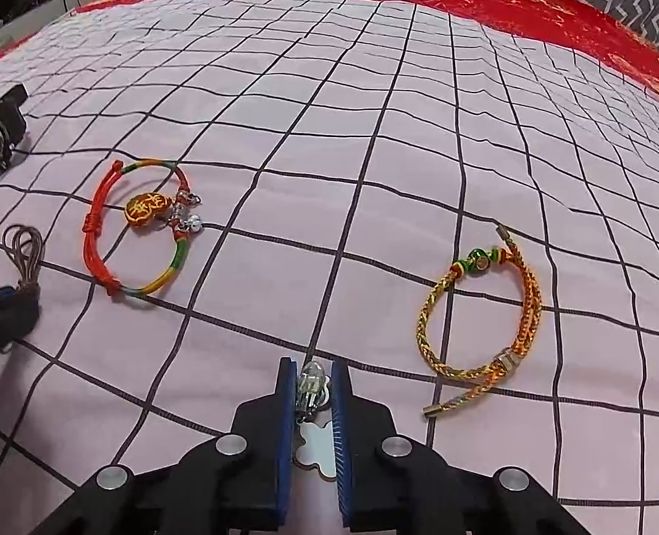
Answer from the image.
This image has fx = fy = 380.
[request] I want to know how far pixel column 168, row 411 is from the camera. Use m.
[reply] Looks like 0.105 metres.
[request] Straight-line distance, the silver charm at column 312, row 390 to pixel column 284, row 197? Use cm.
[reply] That's roughly 8.5 centimetres.
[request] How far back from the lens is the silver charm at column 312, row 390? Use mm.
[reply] Roughly 112 millimetres from the viewpoint.
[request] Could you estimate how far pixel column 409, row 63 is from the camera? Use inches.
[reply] Maybe 11.0 inches.
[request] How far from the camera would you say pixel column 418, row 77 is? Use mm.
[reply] Around 262 millimetres.
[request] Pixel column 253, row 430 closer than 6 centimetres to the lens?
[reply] no
